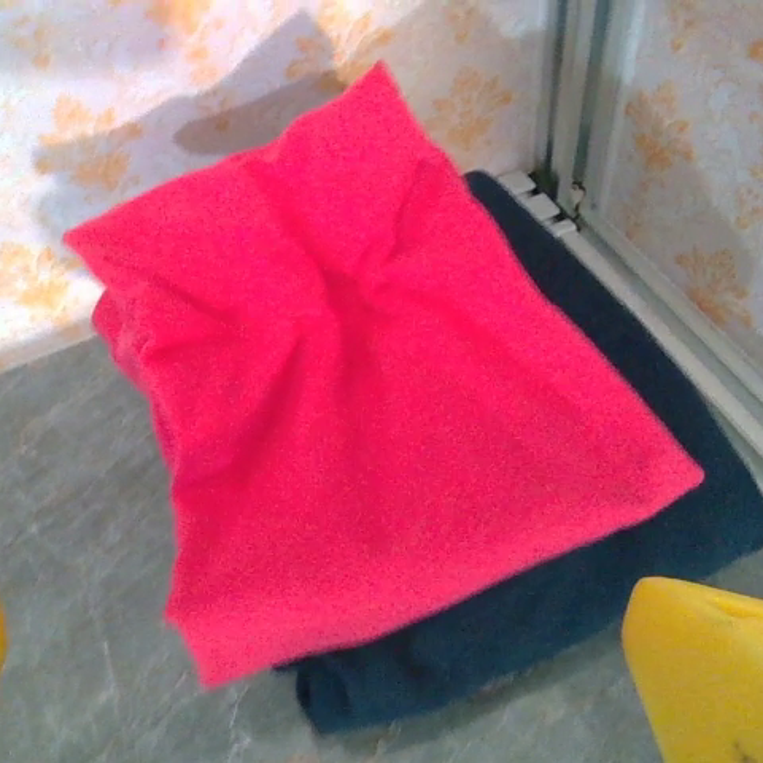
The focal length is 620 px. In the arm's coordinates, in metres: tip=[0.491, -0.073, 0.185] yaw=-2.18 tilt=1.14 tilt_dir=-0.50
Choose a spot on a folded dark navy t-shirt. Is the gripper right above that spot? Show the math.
Folded dark navy t-shirt: pixel (544, 612)
Going straight down, the gripper lands at: (418, 758)
Error right in the image ≈ 0.048 m
Error up in the image ≈ 0.035 m
Image right, in the arm's axes = (cos(yaw), sin(yaw)) = (cos(-2.18), sin(-2.18)) = (-0.572, -0.820)
Image up, in the arm's axes = (-sin(yaw), cos(yaw)) = (0.820, -0.572)
Move = error right * image right + error up * image up = 0.048 * (-0.572, -0.820) + 0.035 * (0.820, -0.572) = (0.001, -0.059) m
Goal = tip + move = (0.491, -0.073) + (0.001, -0.059) = (0.492, -0.132) m
Length of the move = sqrt(0.001^2 + (-0.059)^2) = 0.059 m
Lined up (within 0.02 m)? 0.059 >= 0.02, so no
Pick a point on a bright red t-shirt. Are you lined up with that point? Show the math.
Bright red t-shirt: pixel (371, 399)
Going straight down, the gripper lands at: (418, 758)
Error right in the image ≈ 0.002 m
Error up in the image ≈ 0.095 m
Image right, in the arm's axes = (cos(yaw), sin(yaw)) = (cos(-2.18), sin(-2.18)) = (-0.572, -0.820)
Image up, in the arm's axes = (-sin(yaw), cos(yaw)) = (0.820, -0.572)
Move = error right * image right + error up * image up = 0.002 * (-0.572, -0.820) + 0.095 * (0.820, -0.572) = (0.077, -0.056) m
Goal = tip + move = (0.491, -0.073) + (0.077, -0.056) = (0.568, -0.129) m
Length of the move = sqrt(0.077^2 + (-0.056)^2) = 0.095 m
Lined up (within 0.02 m)? 0.095 >= 0.02, so no
